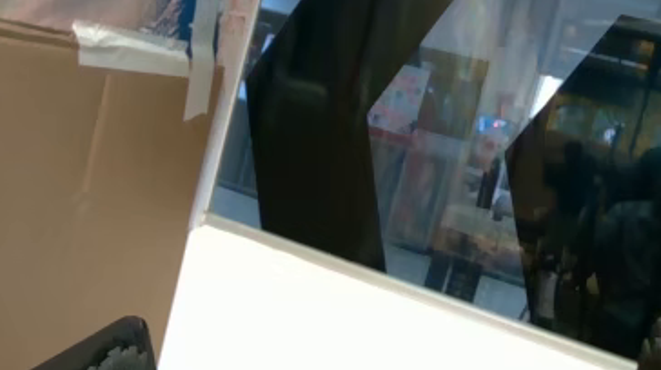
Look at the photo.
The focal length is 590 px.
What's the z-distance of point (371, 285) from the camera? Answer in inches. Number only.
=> 32.9
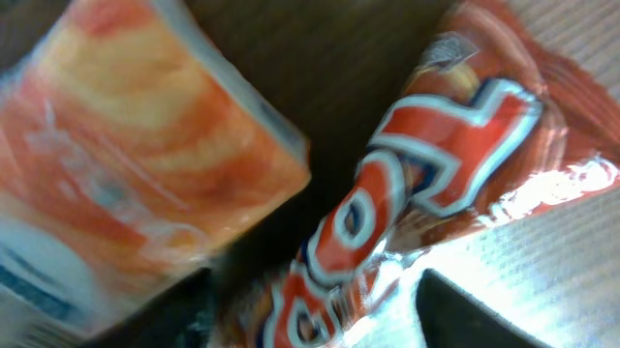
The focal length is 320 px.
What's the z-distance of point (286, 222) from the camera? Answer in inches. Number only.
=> 3.9
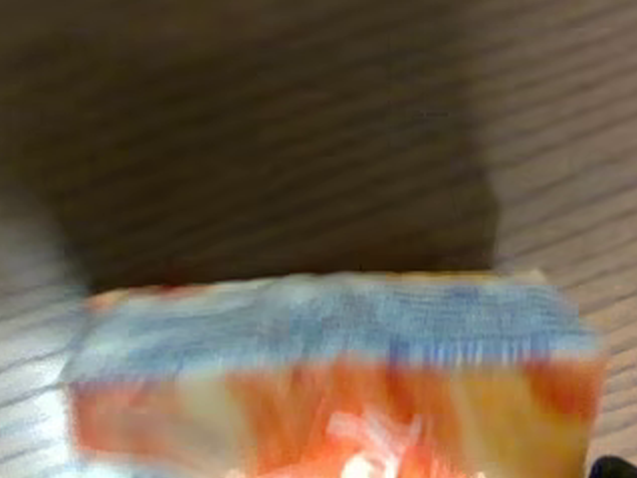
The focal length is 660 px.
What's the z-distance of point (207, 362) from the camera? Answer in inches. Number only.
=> 3.1
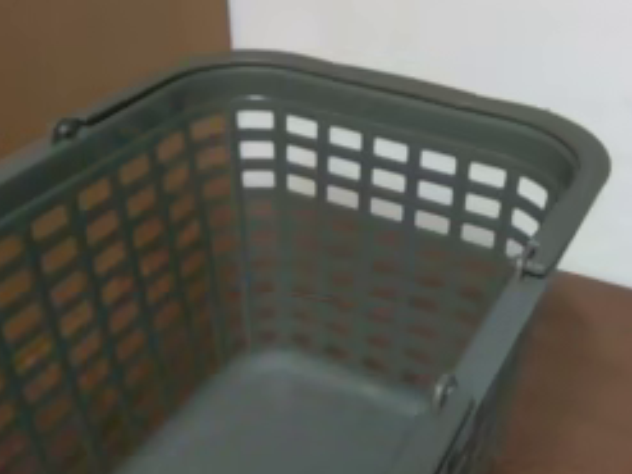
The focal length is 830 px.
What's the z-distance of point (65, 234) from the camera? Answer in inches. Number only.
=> 19.8
